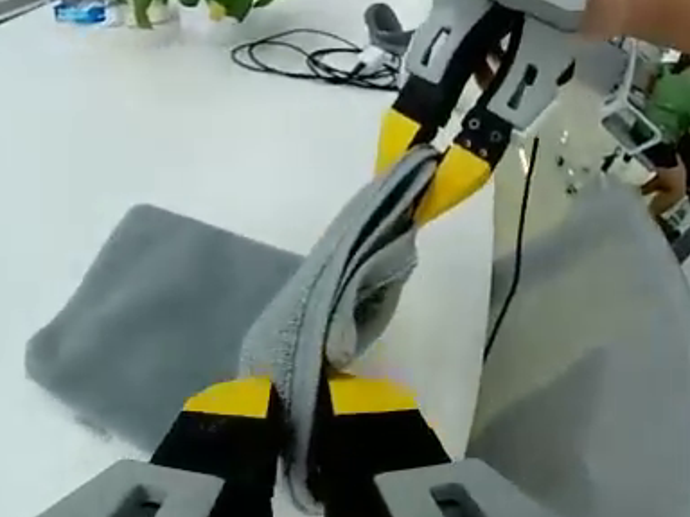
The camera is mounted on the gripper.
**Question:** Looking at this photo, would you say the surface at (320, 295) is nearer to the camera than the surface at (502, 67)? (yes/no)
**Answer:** Yes.

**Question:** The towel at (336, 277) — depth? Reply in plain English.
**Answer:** Close to 12.0 cm.

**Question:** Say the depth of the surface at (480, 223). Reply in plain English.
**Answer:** About 43.6 cm.

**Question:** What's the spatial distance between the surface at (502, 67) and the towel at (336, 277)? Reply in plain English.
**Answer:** Just about 14.1 cm.

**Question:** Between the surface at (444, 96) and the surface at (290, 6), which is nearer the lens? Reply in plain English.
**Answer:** The surface at (444, 96) is nearer the lens.

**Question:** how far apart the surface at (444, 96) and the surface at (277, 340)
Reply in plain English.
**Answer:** Close to 14.5 cm.

